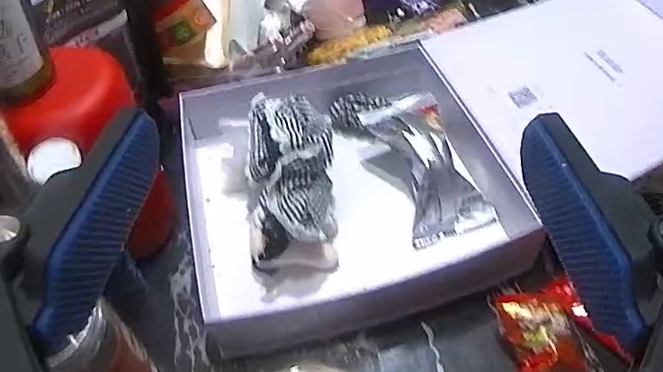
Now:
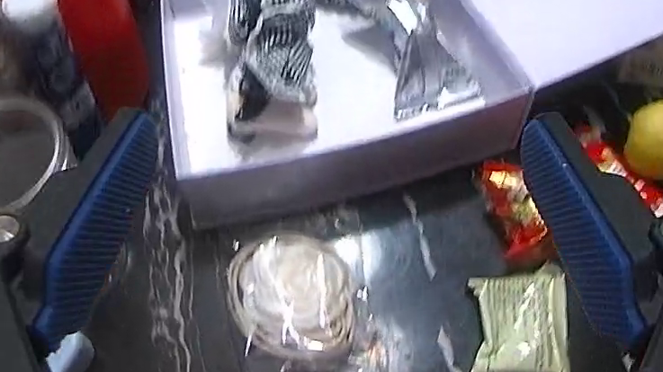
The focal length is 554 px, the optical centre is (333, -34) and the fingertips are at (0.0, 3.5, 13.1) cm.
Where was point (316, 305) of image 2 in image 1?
out of view
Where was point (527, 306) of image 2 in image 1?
out of view
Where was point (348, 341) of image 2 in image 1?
out of view
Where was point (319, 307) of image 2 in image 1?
out of view
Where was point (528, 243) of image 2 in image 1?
[538, 367]
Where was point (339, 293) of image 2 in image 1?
out of view
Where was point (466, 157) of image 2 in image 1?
[481, 284]
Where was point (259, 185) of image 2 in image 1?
[282, 323]
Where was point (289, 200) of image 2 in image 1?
[311, 332]
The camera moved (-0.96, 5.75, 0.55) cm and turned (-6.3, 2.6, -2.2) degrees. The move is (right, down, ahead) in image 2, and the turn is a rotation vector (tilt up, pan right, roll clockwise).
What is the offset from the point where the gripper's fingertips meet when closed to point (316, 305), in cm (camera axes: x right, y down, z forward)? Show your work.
In image 1: out of view, so can't triangulate
Depth ≈ 25.3 cm
Right of the camera ≈ -0.9 cm
Down from the camera ≈ 17.9 cm
From the fingertips = (right, down, depth) - fingertips = (-0.9, 17.9, 25.3) - (0.0, 3.5, 13.1) = (-0.9, 14.4, 12.2) cm
Is that point where the fingertips would close? no
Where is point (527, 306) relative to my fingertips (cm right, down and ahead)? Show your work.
In image 1: out of view, so can't triangulate
Depth ≈ 24.7 cm
Right of the camera ≈ 10.6 cm
Down from the camera ≈ 18.6 cm
From the fingertips = (right, down, depth) - fingertips = (10.6, 18.6, 24.7) - (0.0, 3.5, 13.1) = (10.6, 15.1, 11.6) cm
Is that point where the fingertips would close? no
